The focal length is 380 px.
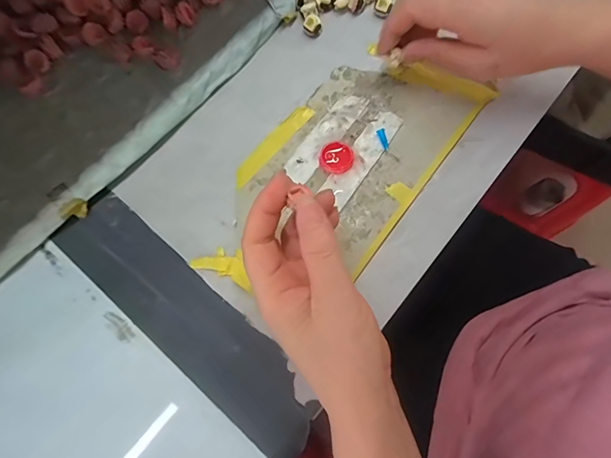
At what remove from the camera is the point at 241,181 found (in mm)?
310

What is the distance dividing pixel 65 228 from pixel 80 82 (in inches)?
4.86

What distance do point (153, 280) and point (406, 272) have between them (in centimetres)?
18.9

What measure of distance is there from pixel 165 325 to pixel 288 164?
0.150 meters

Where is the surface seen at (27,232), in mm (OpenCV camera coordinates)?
(-203, 1, 299)

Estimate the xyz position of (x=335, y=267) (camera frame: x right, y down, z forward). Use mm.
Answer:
(18, 21, 214)

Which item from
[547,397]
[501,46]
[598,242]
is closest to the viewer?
[501,46]

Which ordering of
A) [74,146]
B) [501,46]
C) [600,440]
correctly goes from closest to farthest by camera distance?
[600,440], [501,46], [74,146]

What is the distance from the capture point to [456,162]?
0.304m

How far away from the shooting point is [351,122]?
1.032ft

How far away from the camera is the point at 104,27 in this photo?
1.103 ft

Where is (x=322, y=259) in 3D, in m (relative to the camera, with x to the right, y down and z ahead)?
(0.010, 0.017, 0.214)

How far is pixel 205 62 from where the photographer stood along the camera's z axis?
0.323 metres

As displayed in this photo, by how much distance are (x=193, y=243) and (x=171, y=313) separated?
0.172 feet

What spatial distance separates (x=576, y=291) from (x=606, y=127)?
1.142 ft

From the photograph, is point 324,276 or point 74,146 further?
point 74,146

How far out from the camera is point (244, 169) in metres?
0.312

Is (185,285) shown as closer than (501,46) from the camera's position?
No

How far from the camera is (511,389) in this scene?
1.041 feet

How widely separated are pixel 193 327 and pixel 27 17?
0.300m

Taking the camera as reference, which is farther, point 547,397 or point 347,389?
point 547,397

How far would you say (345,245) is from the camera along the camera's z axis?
29.2 cm

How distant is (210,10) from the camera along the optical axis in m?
0.342
